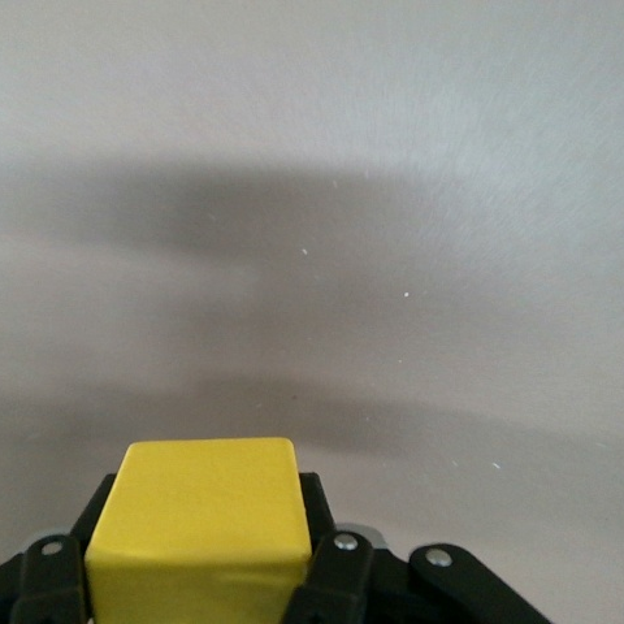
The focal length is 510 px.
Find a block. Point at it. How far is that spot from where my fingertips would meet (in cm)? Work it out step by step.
Where the fingertips would meet: pixel (211, 497), depth ≈ 16.4 cm
Block: pixel (199, 538), depth ≈ 11.2 cm
Forward = object depth − fingertip depth = 11.2 − 16.4 = -5.2 cm
Right of the fingertips ≈ 0.1 cm
Down from the fingertips ≈ -0.9 cm
Straight-line distance = √(forward² + right² + down²) = √((-5.2)² + 0.1² + (-0.9)²) = 5.3 cm
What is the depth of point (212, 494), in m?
0.127
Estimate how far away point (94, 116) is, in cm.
20.0
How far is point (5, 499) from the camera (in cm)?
25.9
